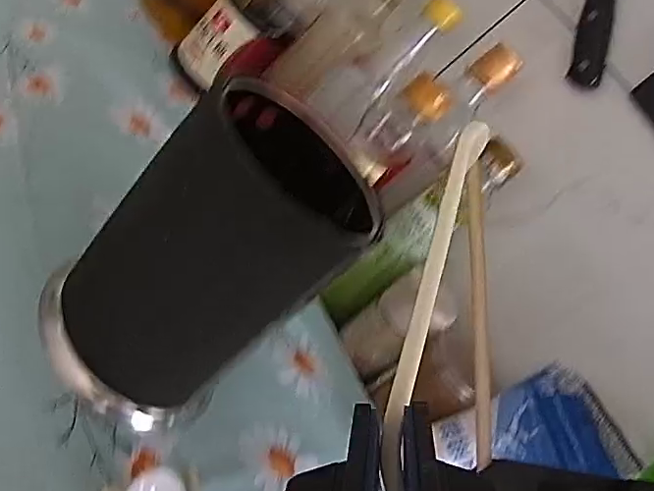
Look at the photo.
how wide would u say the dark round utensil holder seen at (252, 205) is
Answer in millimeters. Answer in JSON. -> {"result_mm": 92}
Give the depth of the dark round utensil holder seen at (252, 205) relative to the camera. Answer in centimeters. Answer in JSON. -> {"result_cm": 23.5}
